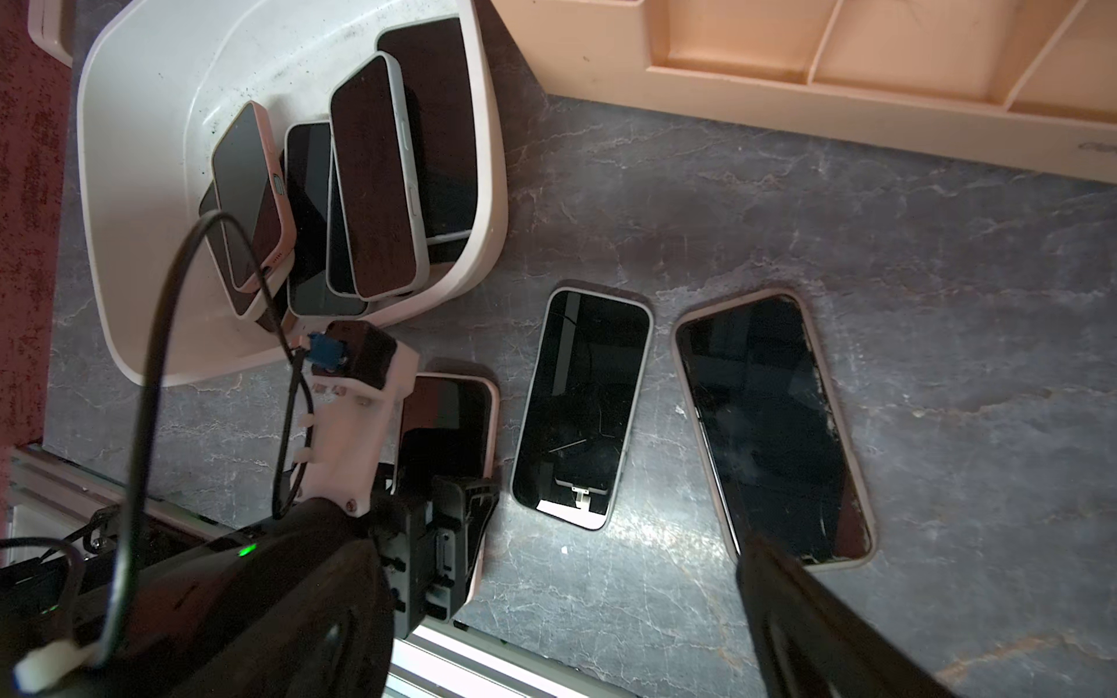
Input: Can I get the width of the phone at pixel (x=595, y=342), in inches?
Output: About 3.0 inches.
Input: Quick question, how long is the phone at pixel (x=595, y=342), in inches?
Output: 6.0 inches end to end.
